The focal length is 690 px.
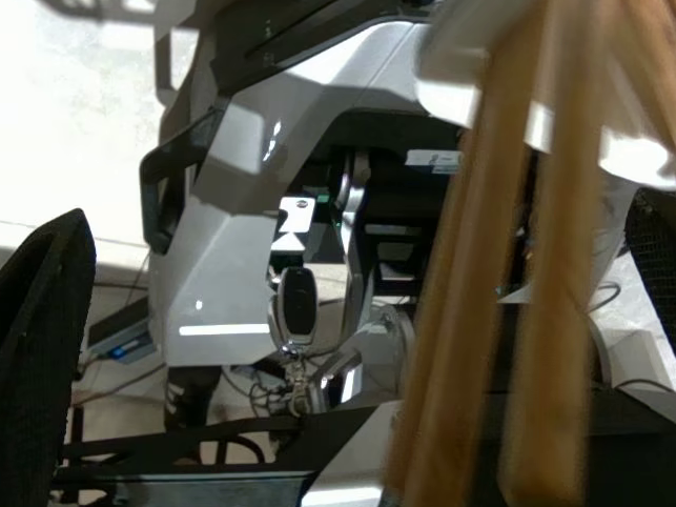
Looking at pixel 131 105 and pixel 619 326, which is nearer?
pixel 131 105

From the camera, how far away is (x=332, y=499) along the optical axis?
40.9 cm

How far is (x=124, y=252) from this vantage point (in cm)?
108.6

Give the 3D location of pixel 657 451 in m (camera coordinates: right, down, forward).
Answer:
(0.214, 0.133, 0.459)

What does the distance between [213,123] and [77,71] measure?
0.978 feet

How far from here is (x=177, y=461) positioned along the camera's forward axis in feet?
1.306

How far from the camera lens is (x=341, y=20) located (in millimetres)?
513

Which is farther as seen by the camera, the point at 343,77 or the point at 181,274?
the point at 181,274

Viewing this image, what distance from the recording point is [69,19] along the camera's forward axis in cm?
73.3

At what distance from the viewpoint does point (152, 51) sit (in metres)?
0.780

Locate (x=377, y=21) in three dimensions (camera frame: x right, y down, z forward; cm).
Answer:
(2.8, -16.9, 49.6)

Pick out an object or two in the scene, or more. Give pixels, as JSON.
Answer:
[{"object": "chopsticks", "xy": [488, 308]}]

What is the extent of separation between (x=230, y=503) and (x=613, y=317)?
1134mm

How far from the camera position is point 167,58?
0.790 m

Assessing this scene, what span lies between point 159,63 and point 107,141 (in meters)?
0.151

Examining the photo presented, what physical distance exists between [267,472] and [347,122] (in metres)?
0.298

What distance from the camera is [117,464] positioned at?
0.391 metres
